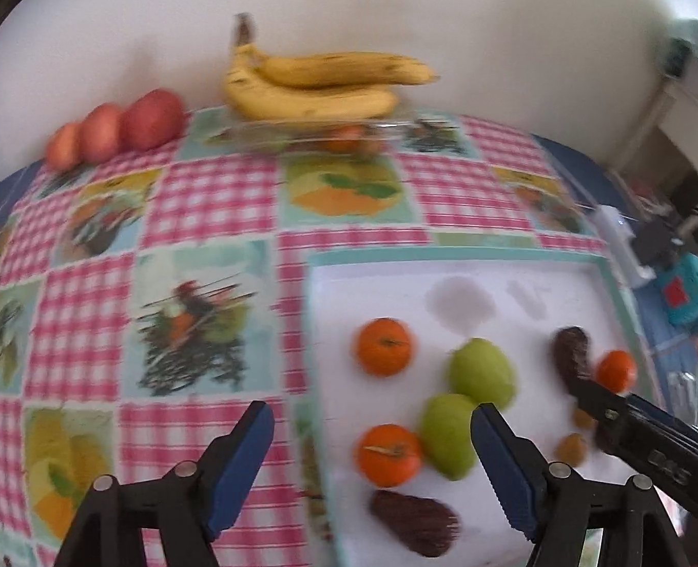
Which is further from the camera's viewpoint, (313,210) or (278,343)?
(313,210)

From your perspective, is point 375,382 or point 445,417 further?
point 375,382

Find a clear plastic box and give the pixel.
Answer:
(312, 135)

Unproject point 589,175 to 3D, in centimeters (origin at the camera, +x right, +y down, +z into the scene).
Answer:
(41.4, -20.6, 41.1)

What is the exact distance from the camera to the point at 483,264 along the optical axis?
9.39 inches

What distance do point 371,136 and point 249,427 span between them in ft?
0.86

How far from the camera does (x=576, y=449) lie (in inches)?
6.08

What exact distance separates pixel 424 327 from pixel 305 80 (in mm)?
259

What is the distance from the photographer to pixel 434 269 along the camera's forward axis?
0.24m

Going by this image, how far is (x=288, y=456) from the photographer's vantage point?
16.6 centimetres

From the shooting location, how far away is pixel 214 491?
2.39 inches

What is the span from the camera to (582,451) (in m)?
0.15

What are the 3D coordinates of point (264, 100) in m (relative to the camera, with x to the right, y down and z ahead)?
(-0.076, -0.163, 0.239)

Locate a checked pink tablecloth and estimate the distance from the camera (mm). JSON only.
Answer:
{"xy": [209, 204], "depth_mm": 255}

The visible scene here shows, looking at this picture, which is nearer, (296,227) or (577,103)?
(296,227)

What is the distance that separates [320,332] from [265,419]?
0.349 feet

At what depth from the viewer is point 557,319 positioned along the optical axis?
0.23 metres

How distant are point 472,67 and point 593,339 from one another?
0.39 m

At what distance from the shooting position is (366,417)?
0.590ft
